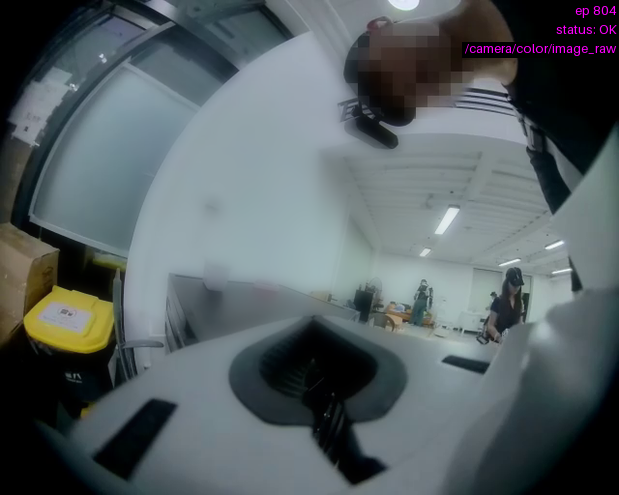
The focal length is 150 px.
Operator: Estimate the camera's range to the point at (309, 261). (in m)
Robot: 1.58
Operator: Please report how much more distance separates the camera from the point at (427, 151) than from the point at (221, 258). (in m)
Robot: 0.37
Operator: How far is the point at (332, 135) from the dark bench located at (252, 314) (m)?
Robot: 1.78
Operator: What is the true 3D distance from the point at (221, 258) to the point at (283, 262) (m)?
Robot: 0.56
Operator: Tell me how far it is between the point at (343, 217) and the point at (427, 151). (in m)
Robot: 1.43
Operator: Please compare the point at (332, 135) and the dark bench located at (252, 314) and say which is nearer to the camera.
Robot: dark bench located at (252, 314)
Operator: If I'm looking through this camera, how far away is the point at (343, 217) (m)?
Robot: 2.23
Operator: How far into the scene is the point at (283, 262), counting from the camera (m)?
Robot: 1.26
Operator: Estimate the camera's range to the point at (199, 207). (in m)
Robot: 0.66
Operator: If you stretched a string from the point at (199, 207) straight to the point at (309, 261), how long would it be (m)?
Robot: 1.15
